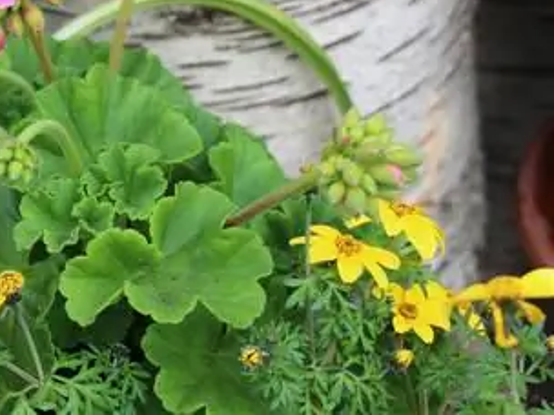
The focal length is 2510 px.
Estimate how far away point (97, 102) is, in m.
1.092
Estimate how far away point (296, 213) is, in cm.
107.8
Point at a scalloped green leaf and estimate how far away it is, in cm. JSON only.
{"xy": [174, 264], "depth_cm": 103.3}
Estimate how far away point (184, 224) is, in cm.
104.0
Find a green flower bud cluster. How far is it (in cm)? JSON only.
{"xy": [17, 15], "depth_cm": 101.8}
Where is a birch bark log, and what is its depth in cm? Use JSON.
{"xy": [361, 22], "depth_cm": 127.7}
